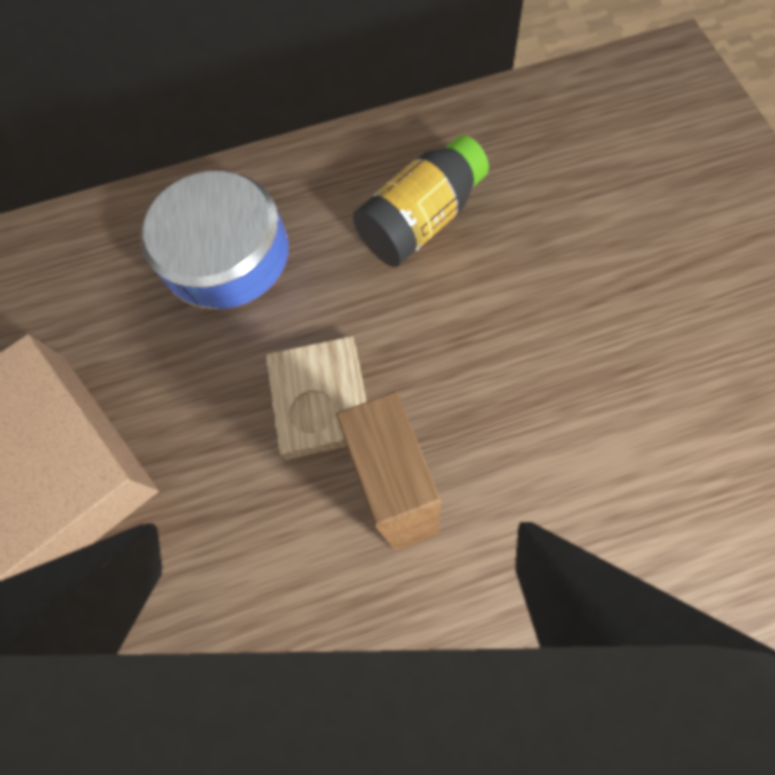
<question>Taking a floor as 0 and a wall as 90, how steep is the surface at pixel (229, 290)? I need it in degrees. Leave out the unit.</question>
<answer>90</answer>
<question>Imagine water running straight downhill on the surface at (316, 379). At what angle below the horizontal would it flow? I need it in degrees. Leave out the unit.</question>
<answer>0</answer>
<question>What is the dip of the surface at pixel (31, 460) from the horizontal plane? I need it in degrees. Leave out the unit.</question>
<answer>0</answer>
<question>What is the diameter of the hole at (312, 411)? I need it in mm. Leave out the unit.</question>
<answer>26</answer>
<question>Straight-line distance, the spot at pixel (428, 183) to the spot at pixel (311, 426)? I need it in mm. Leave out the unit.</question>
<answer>161</answer>
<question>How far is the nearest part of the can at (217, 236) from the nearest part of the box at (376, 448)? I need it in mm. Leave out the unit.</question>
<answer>136</answer>
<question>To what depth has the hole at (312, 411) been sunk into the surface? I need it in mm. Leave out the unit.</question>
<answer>4</answer>
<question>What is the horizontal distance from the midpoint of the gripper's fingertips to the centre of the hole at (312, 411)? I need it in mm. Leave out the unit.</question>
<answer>102</answer>
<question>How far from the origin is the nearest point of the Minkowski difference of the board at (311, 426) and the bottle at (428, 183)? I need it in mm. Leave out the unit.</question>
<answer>56</answer>
